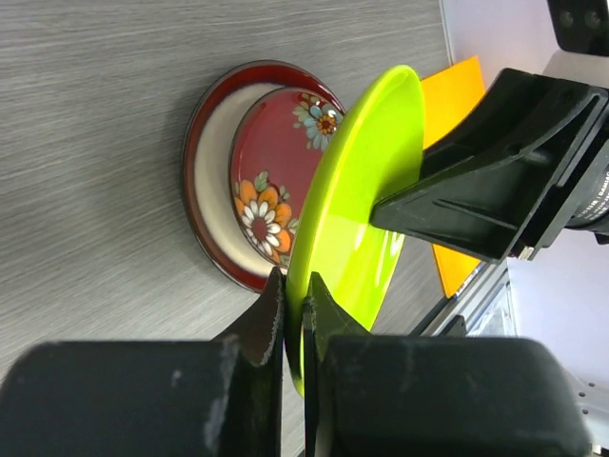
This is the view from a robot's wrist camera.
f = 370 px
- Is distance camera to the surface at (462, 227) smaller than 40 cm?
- yes
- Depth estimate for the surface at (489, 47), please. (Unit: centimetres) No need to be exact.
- about 60 cm
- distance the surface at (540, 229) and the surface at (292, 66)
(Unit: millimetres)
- about 231 mm
